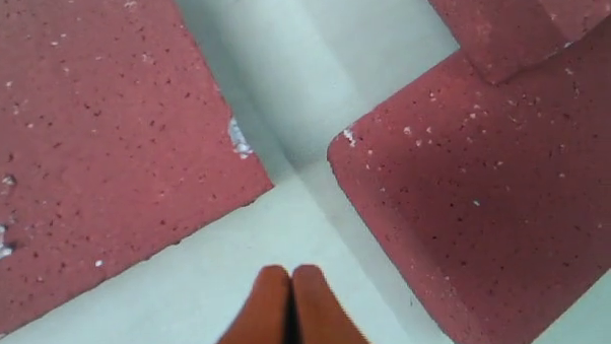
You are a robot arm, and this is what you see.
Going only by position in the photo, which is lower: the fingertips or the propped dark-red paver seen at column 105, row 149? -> the fingertips
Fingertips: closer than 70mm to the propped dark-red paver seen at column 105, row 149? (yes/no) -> no
